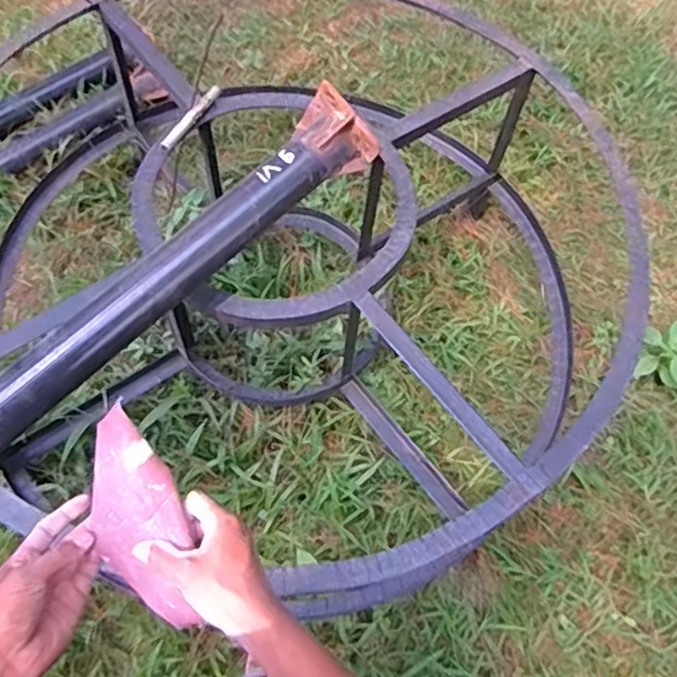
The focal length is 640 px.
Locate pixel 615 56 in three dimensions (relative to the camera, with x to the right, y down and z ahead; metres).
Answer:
(0.982, -0.997, 2.258)

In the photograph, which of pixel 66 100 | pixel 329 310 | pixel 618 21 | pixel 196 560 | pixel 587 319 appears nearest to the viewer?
pixel 196 560

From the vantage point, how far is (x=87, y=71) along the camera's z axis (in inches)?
78.81

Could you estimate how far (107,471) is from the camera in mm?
583

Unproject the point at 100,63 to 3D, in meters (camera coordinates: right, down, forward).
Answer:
(-0.742, -0.858, 1.993)

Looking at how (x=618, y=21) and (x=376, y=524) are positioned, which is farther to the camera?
(x=618, y=21)

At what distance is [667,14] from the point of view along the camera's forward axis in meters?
2.41

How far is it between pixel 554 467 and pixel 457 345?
25.24 inches

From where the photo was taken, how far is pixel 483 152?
2.01 meters

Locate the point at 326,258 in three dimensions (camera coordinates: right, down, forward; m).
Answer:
(-0.033, -0.218, 1.745)

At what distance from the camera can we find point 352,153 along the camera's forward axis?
110.1 cm

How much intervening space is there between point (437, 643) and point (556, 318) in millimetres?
828

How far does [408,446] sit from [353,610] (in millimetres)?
365

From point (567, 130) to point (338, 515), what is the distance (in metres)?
1.46

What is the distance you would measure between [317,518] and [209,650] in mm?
343

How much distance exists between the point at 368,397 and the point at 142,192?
65.0cm

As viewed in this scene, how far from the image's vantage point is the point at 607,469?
1.57 meters

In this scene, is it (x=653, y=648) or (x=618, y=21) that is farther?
(x=618, y=21)

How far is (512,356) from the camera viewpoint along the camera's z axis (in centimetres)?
167.8

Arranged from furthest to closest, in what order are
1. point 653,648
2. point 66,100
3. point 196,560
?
point 66,100 > point 653,648 > point 196,560

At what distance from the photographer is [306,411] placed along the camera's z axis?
1.50m

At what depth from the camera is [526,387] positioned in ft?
5.36

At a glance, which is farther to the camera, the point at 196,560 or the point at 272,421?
the point at 272,421
